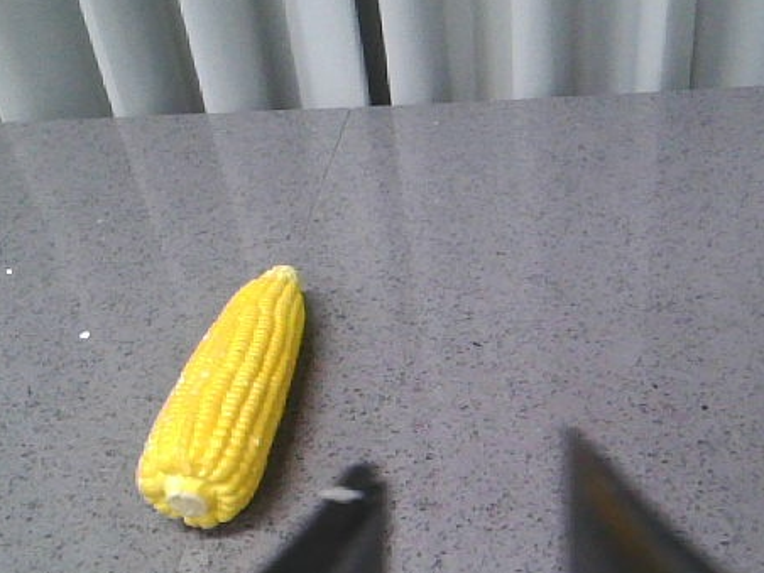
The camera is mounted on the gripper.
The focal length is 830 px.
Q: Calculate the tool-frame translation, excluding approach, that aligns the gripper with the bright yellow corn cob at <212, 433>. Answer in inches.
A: You'd move 4.3 inches to the left and 4.2 inches down.
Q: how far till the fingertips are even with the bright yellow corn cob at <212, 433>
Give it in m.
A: 0.208 meters in the pointing direction.
